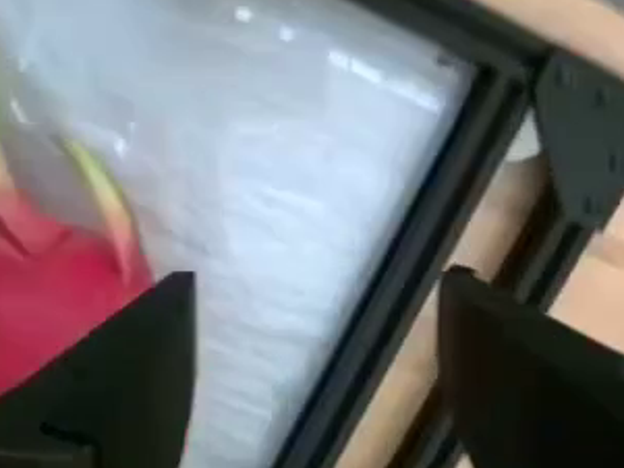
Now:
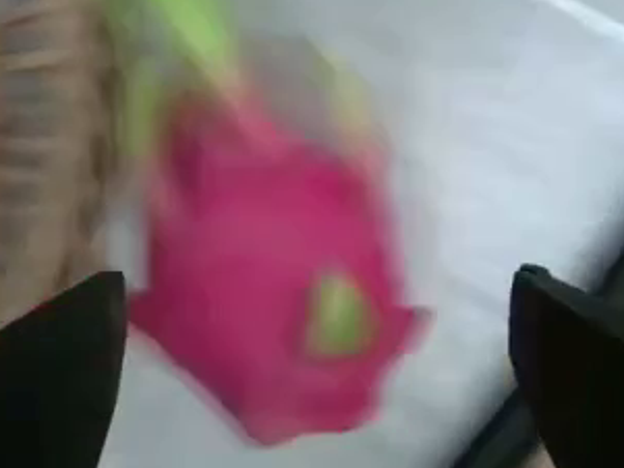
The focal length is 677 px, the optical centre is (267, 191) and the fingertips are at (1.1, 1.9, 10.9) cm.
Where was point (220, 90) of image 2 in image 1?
out of view
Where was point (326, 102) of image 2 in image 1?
[84, 188]
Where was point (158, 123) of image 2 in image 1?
out of view
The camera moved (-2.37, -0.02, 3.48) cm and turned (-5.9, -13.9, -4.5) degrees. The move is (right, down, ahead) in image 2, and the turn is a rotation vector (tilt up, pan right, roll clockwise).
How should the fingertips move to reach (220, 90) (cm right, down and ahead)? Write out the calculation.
In image 1: out of view, so can't triangulate
Depth ≈ 20.8 cm
Right of the camera = (x - centre x) × depth / focal length = (220 - 267) × 20.8 / 677 = -1.4 cm
Down from the camera = (y - centre y) × depth / focal length = (90 - 191) × 20.8 / 677 = -3.1 cm
Offset = (right, down, depth) - fingertips = (-1.4, -3.1, 20.8) - (1.1, 1.9, 10.9) = (-2.5, -5.0, 9.9) cm
Between the fingers? no
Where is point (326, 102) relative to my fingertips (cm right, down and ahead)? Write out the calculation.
In image 1: (84, 188)
Lens distortion: small
Without the rotation = (84, 188) rotated by (5.9, 13.9, 4.5) degrees = (255, 111)
Shift in x = 255 - 326 = -71 px
Pixels from centre = 255 - 267 = -12 px
Depth = (focal length × move right - pixels from centre × move ahead) / shift = (677 × (-2.37) - (-12) × 3.48) / (-71) = (-1604.49 - (-41.76)) / (-71) = -1562.73 / (-71) = 22.0 cm
Right of the camera = (x - centre x) × depth / focal length = (326 - 267) × 22.0 / 677 = 1.9 cm
Down from the camera = (y - centre y) × depth / focal length = (102 - 191) × 22.0 / 677 = -2.9 cm
Offset = (right, down, depth) - fingertips = (1.9, -2.9, 22.0) - (1.1, 1.9, 10.9) = (0.8, -4.8, 11.1) cm
Between the fingers? no
